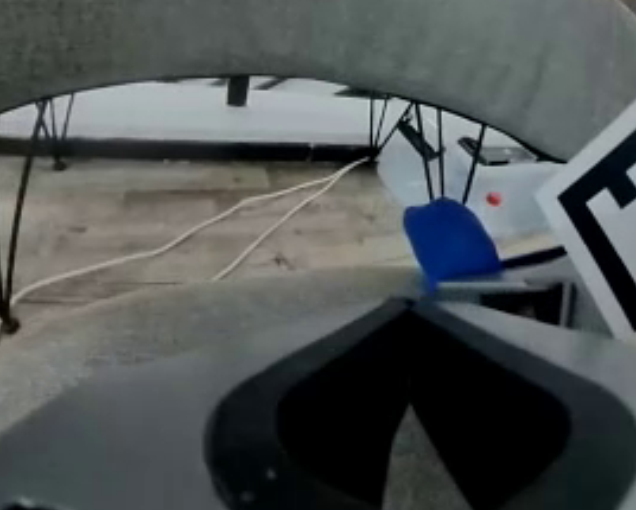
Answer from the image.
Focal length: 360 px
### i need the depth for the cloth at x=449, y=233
0.219 metres

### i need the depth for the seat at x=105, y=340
0.187 metres

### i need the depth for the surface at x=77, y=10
0.140 metres

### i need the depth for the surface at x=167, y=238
0.774 metres

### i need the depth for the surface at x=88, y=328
0.190 metres

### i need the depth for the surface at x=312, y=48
0.211 metres

